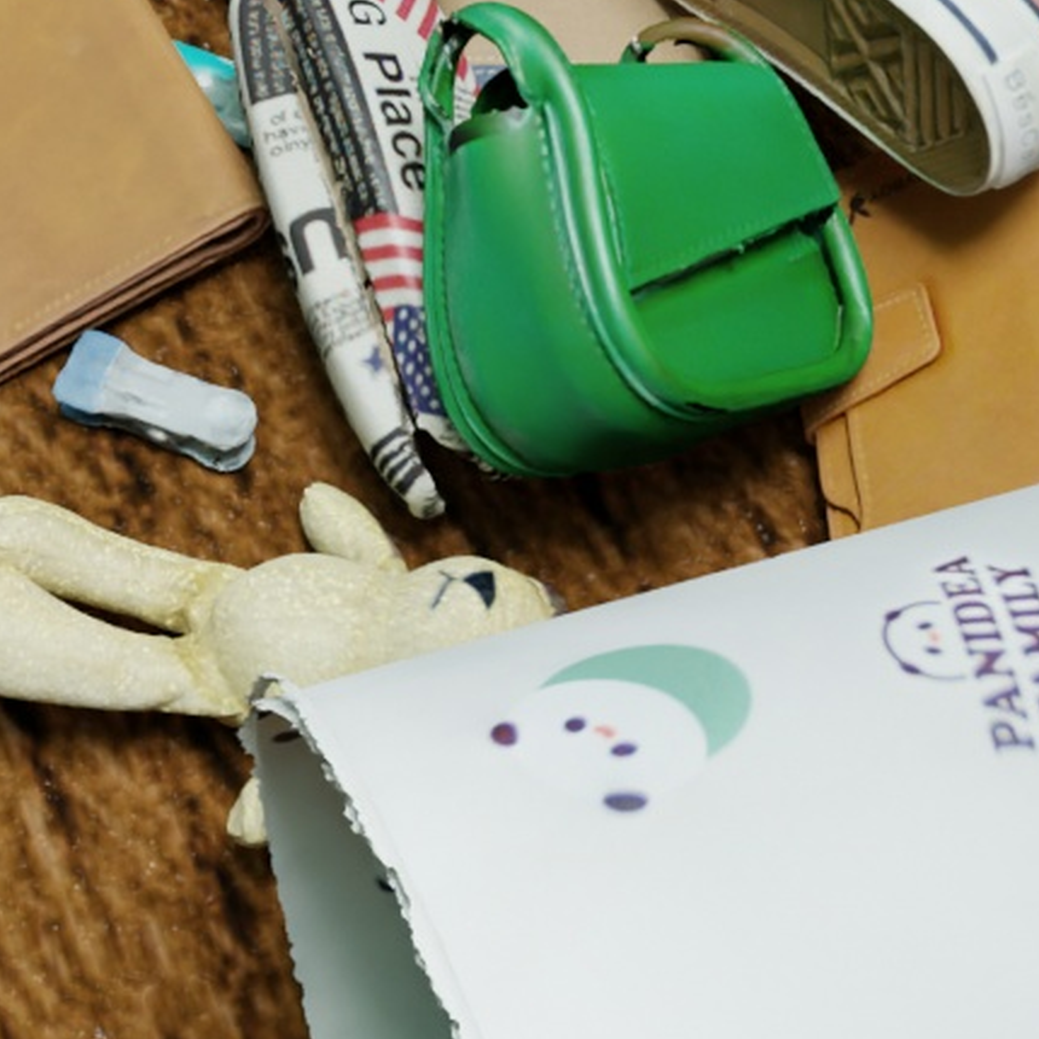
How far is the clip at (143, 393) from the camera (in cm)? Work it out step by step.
Opposite edges: (62, 367), (254, 443)
Real size ≈ 5.7 cm
Size in the image = √((254 - 62)² + (443 - 367)²) = 206 px
Focal length ≈ 2220 px
Depth = focal length · real size / size in the image = 2220 · 5.7 / 206 = 61.4 cm
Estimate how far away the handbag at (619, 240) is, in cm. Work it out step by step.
Opposite edges: (512, 5), (512, 477)
Real size ≈ 12.4 cm
Size in the image = 477 - 5 = 472 px
Depth = focal length · real size / size in the image = 2220 · 12.4 / 472 = 58.3 cm
